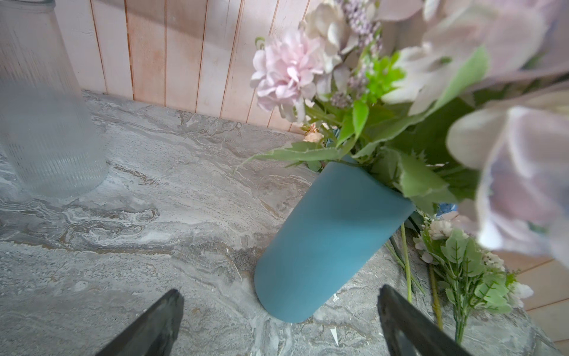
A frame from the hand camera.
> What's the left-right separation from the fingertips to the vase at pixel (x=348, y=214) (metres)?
Close to 0.054 metres right.
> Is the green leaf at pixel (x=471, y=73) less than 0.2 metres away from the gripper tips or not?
yep
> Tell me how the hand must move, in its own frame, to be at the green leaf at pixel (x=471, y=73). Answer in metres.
Move 0.063 metres right, 0.089 metres up and 0.010 metres forward.
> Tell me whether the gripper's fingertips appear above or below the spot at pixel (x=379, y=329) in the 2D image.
In the 2D image, the gripper's fingertips are above the spot at pixel (x=379, y=329).
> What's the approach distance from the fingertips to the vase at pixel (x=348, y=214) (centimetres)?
Roughly 6.1 centimetres.
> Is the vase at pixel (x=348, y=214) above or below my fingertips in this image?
The vase at pixel (x=348, y=214) appears above the fingertips in the image.
